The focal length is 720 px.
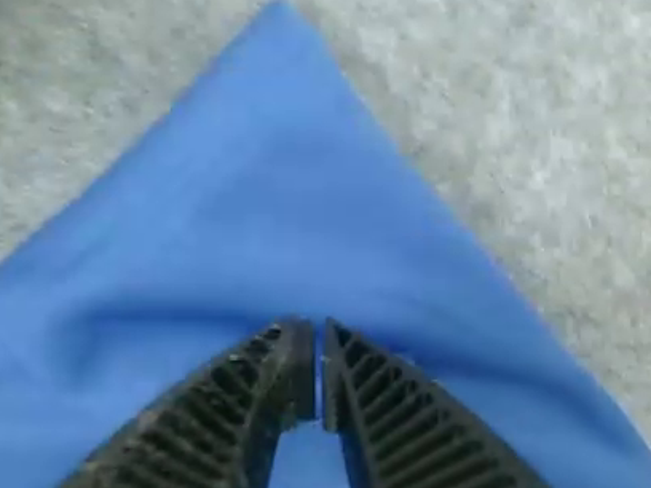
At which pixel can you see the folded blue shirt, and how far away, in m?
(251,220), 0.171 m

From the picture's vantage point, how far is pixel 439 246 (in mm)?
178

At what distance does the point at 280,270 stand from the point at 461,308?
0.05 meters

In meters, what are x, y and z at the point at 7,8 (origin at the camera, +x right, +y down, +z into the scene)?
(-0.073, -0.054, 0.171)

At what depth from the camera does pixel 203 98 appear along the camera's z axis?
170mm

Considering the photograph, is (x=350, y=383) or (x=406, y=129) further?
(x=406, y=129)

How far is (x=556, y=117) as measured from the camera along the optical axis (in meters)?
0.20

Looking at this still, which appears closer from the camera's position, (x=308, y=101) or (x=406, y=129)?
(x=308, y=101)

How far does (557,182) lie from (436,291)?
1.97 inches

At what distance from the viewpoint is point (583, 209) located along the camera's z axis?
0.20 metres

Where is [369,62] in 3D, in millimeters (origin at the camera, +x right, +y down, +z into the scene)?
(11, -47, 186)

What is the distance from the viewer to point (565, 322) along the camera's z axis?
0.672ft

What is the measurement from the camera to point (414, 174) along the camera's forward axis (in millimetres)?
175

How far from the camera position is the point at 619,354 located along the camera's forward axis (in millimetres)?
209

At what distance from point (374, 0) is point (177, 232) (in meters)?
0.08

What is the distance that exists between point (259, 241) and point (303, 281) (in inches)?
0.57

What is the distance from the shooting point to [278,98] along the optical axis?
0.17 metres

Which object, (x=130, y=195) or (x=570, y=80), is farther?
(x=570, y=80)
